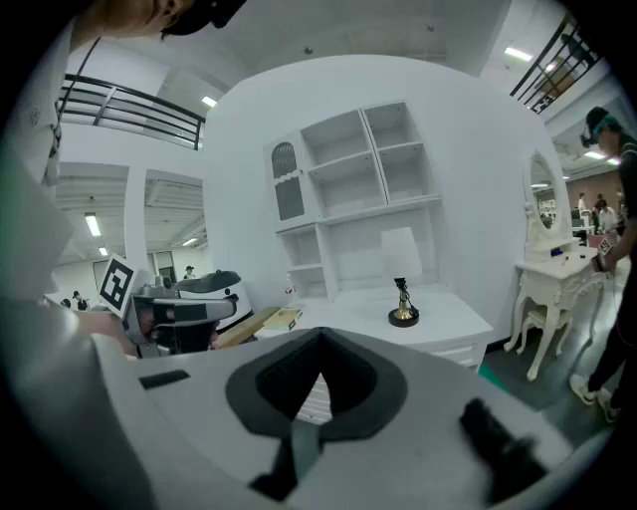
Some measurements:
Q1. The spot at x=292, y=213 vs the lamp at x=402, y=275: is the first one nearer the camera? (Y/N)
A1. N

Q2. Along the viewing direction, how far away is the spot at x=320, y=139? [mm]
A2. 972 millimeters

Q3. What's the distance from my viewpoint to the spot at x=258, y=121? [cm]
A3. 124.8 centimeters

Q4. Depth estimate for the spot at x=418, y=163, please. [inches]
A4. 30.2 inches

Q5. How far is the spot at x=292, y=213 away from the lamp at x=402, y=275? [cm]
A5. 72.1 centimeters

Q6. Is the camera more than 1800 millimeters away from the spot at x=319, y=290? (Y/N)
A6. N

